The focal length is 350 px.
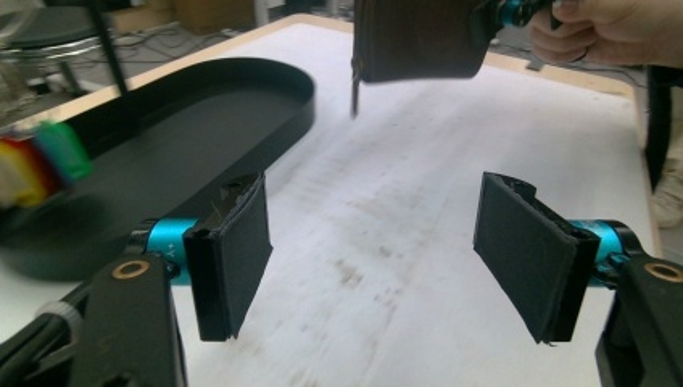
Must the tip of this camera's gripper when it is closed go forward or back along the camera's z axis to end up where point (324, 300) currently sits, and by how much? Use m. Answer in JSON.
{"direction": "forward", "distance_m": 0.092}

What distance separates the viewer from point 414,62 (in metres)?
0.241

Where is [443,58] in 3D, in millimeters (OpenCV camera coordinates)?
(72, -95, 245)

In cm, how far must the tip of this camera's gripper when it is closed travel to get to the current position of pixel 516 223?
4.3

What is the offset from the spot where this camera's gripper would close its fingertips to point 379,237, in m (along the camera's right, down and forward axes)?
(0.017, 0.023, 0.130)

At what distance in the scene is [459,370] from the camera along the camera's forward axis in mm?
180

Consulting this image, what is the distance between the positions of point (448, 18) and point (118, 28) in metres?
2.710

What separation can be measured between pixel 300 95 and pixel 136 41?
2.397 m

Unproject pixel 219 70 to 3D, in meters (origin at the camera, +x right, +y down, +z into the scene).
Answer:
(-0.137, -0.138, 0.391)

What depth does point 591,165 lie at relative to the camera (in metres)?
0.322

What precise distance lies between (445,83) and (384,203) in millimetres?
248

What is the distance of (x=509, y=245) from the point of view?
92mm

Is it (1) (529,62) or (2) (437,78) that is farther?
(1) (529,62)

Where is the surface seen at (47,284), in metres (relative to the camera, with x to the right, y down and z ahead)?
(-0.174, 0.054, 0.206)

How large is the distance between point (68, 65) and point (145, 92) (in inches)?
35.15

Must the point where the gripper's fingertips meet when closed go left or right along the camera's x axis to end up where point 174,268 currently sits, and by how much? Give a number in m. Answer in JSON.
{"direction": "left", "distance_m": 0.048}

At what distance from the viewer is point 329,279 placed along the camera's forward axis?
0.217 metres

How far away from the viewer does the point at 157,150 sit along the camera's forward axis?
0.308 metres

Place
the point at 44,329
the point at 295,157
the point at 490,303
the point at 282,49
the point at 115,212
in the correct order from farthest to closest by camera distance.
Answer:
the point at 282,49, the point at 295,157, the point at 115,212, the point at 490,303, the point at 44,329

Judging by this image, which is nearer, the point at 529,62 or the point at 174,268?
the point at 174,268

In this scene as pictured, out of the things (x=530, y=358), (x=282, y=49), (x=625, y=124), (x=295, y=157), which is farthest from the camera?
(x=282, y=49)

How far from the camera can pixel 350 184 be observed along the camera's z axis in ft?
0.938

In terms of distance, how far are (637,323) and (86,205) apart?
307 mm

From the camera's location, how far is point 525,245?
0.084m

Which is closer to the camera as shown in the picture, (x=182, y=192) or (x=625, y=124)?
(x=182, y=192)

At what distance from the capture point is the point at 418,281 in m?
0.219

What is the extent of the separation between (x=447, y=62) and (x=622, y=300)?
21.5 cm
